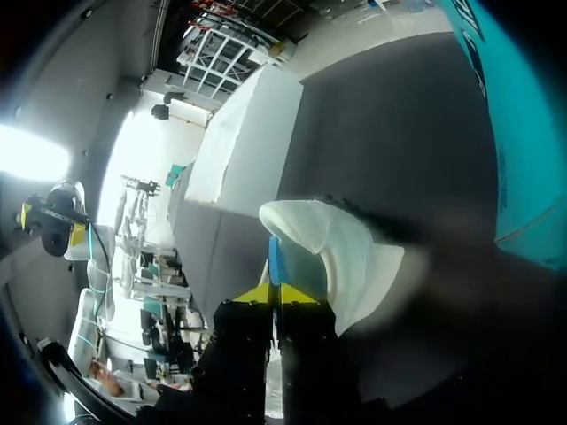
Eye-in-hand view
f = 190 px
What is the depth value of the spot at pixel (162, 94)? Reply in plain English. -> In camera coordinates, the spot at pixel (162, 94) has a depth of 336.4 cm.
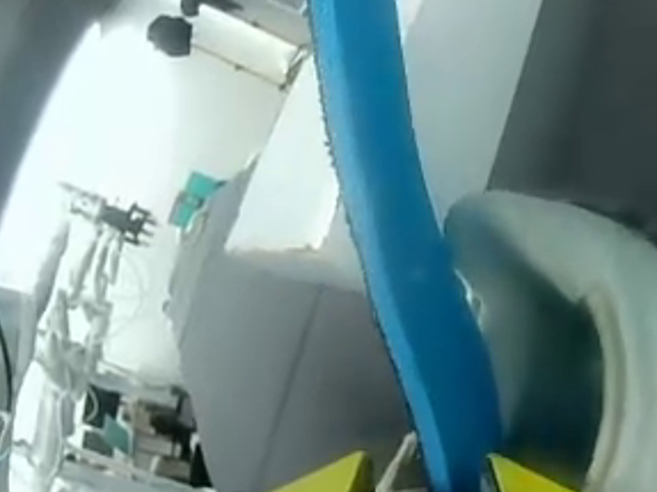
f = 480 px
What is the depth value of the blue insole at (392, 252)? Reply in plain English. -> In camera coordinates, the blue insole at (392, 252) has a depth of 10.2 cm.
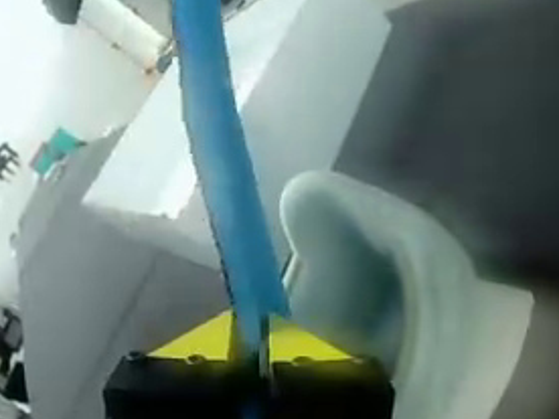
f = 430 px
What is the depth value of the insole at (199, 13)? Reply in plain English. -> In camera coordinates, the insole at (199, 13) has a depth of 9.2 cm.
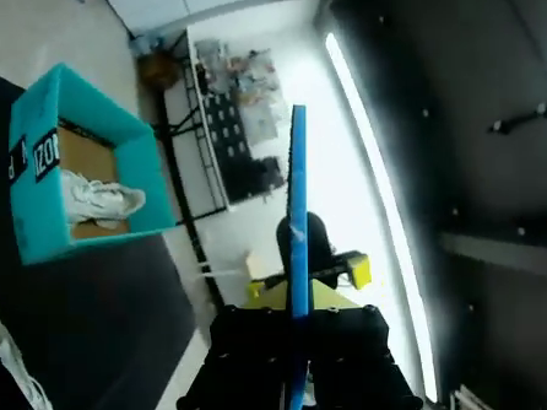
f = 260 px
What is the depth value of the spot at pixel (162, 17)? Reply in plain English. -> In camera coordinates, the spot at pixel (162, 17) has a depth of 230.7 cm.
